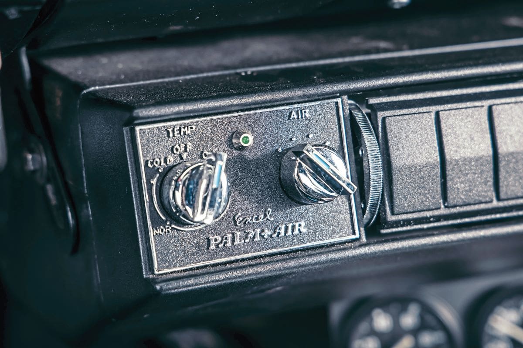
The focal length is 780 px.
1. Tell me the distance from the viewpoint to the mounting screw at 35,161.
34.1 centimetres
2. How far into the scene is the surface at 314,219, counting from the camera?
30.7 centimetres
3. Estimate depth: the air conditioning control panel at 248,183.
29.8 centimetres
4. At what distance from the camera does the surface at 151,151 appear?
28.9 centimetres
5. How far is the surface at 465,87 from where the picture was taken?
32.3 centimetres
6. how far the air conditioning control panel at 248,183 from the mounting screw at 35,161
10.4 centimetres
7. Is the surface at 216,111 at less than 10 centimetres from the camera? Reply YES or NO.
NO
